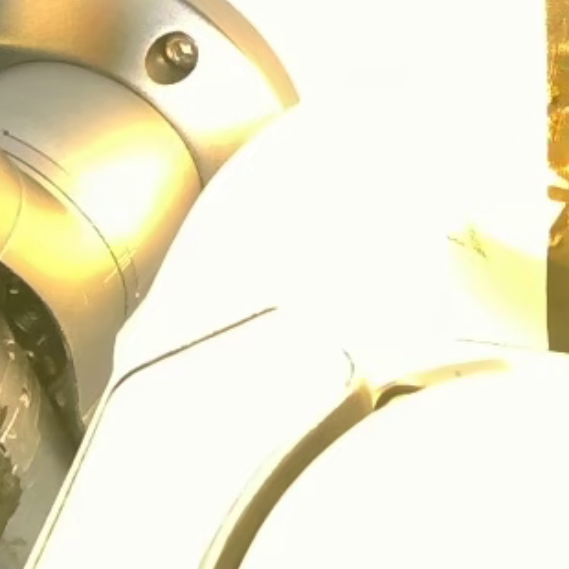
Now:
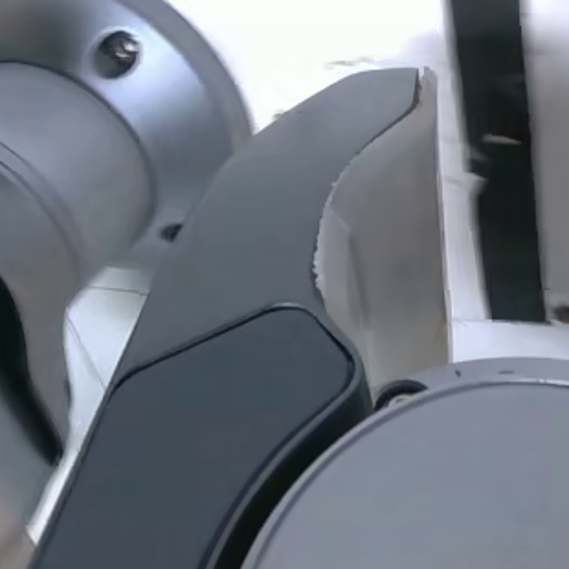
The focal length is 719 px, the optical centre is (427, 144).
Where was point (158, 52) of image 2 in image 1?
[220, 57]
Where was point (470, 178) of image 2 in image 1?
[547, 205]
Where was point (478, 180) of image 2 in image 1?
[554, 207]
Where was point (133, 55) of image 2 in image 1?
[190, 59]
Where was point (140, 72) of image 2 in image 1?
[197, 78]
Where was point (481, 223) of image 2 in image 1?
[551, 252]
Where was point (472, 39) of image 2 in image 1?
out of view
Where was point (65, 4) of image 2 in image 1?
[117, 0]
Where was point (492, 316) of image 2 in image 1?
[549, 346]
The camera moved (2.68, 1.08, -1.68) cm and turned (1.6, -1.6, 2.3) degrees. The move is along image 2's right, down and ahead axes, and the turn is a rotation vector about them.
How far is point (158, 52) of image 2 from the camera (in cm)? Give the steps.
In image 1: (220, 57)
Lens distortion: small
With the camera's turn undone = (220, 57) rotated by (-1.6, 1.6, -2.3) degrees = (239, 86)
Disparity in x = 239 - 158 = 81 px
Pixels from centre = 239 - 427 = -188 px
Depth = (focal length * move right - pixels from centre * move ahead) / disparity = (719 * 2.68 - (-188) * (-1.68)) / 81 = (1926.92 - 315.84) / 81 = 1611.08 / 81 = 19.9 cm
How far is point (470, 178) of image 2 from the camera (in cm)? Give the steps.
In image 1: (547, 205)
Lens distortion: small
With the camera's turn undone = (547, 205) rotated by (-1.6, 1.6, -2.3) degrees = (571, 220)
Disparity in x = 571 - 470 = 101 px
Pixels from centre = 571 - 427 = 144 px
Depth = (focal length * move right - pixels from centre * move ahead) / disparity = (719 * 2.68 - 144 * (-1.68)) / 101 = (1926.92 - (-241.92)) / 101 = 2168.84 / 101 = 21.5 cm
